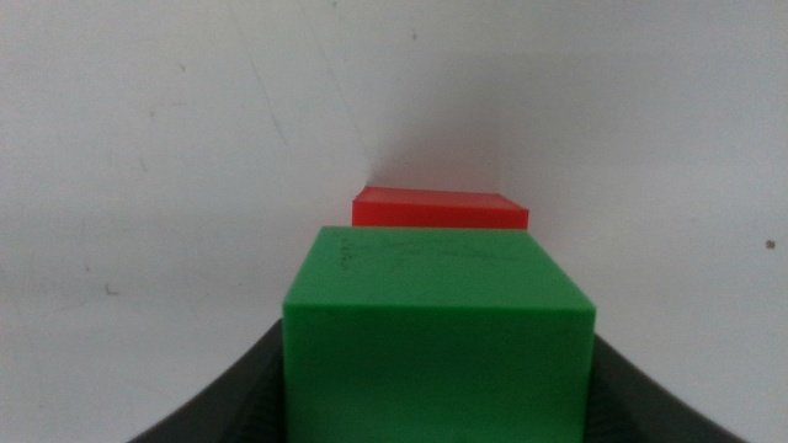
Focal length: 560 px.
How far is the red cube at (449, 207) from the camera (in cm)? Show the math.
True size ≈ 5.8 cm
Edges: (353, 205), (527, 210)
Size in pixels = √((527 − 353)² + (210 − 205)²) = 174 px
Depth = focal length × true size / size in pixels = 560 × 5.8 / 174 = 18.7 cm
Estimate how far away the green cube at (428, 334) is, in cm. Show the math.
True size ≈ 5.3 cm
Edges: (283, 334), (592, 334)
Size in pixels = 592 − 283 = 309 px
Depth = focal length × true size / size in pixels = 560 × 5.3 / 309 = 9.6 cm
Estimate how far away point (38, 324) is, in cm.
21.6
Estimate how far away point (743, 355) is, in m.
0.214
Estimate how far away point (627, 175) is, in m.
0.203
